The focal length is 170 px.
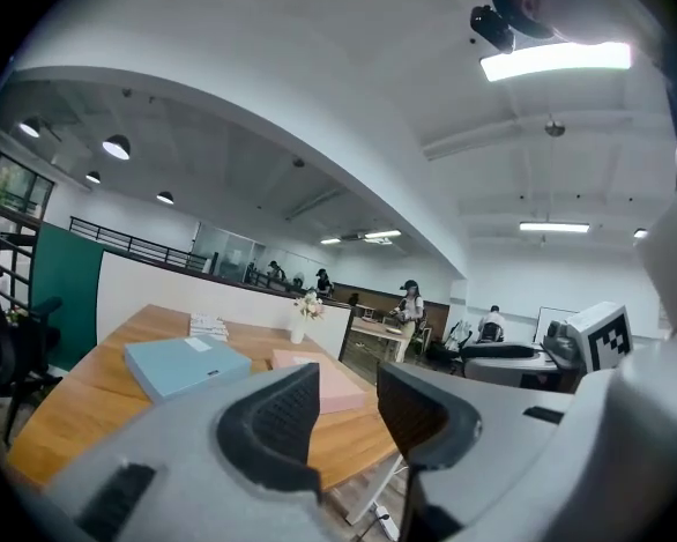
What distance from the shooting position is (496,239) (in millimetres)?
3291

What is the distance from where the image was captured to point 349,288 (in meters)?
5.897

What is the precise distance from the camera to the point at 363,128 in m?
1.553

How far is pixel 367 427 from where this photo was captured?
393 millimetres

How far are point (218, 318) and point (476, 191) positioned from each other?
3.989 meters

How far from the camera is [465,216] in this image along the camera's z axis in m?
3.117

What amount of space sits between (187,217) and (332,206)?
4.660 m

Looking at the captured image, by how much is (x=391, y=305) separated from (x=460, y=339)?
217.1cm

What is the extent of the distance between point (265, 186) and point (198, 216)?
2390mm

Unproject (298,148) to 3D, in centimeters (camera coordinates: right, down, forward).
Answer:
(-33.6, -101.8, 127.3)

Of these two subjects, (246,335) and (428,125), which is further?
(428,125)

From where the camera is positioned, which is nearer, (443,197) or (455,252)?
(443,197)

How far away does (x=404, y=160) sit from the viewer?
1.986 m

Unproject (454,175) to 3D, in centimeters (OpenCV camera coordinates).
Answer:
(194.5, -165.1, 241.2)

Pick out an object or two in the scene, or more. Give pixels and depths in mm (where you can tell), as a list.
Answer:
- blue box (186, 366)
- pink box (342, 384): 519 mm

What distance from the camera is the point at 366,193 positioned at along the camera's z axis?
1711mm

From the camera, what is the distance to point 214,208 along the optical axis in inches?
190.63

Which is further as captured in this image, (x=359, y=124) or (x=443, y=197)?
(x=443, y=197)
